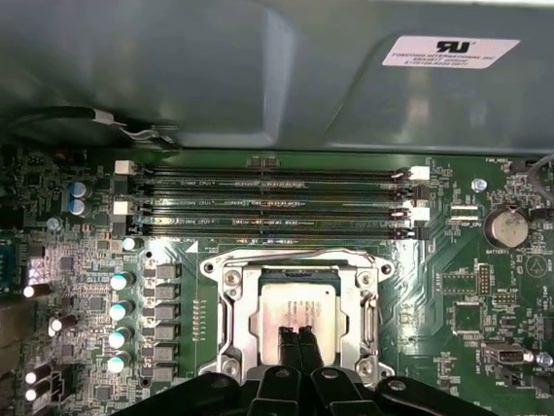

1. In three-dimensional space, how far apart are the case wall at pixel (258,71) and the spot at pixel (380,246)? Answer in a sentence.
Taking depth into account, the case wall at pixel (258,71) and the spot at pixel (380,246) are 125 millimetres apart.
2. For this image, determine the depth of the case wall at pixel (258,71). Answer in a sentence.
In this image, the depth of the case wall at pixel (258,71) is roughly 122 millimetres.
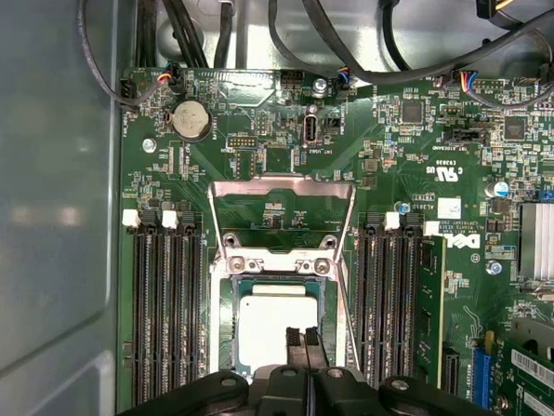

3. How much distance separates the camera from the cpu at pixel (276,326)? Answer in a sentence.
Measured from the camera, the cpu at pixel (276,326) is 200 millimetres away.
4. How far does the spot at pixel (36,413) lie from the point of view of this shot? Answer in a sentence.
The distance between the lens and the spot at pixel (36,413) is 149 millimetres.
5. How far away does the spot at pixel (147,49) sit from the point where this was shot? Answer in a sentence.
Seen from the camera, the spot at pixel (147,49) lies at a depth of 224 millimetres.
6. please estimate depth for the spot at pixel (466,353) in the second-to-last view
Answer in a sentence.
The distance from the camera to the spot at pixel (466,353) in the second-to-last view is 208 millimetres.
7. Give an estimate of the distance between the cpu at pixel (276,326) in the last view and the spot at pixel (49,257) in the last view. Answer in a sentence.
Going straight from the cpu at pixel (276,326) in the last view to the spot at pixel (49,257) in the last view covers 115 millimetres.
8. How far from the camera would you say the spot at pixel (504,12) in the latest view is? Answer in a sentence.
The range from the camera to the spot at pixel (504,12) in the latest view is 203 millimetres.
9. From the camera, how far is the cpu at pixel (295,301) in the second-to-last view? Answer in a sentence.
From the look of it, the cpu at pixel (295,301) in the second-to-last view is 199 millimetres from the camera.
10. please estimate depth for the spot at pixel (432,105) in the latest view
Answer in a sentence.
The estimated depth of the spot at pixel (432,105) in the latest view from the camera is 209 millimetres.
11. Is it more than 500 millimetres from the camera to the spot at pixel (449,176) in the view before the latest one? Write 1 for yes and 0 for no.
0
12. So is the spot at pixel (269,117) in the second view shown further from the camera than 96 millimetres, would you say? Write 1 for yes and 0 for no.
1
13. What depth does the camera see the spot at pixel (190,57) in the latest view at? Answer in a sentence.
The camera is separated from the spot at pixel (190,57) in the latest view by 220 millimetres.
